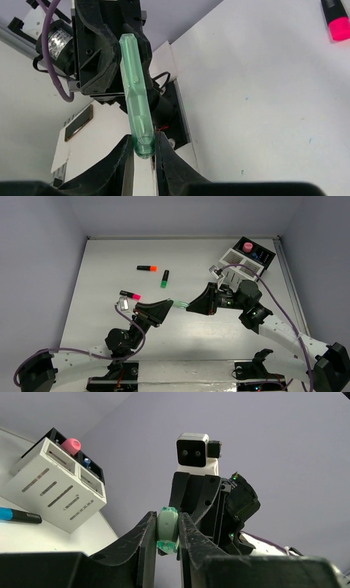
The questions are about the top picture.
Edge to edge, the pen at <136, 92> spans 0.014 meters.
The pen at <136, 92> sits 0.152 meters from the camera.
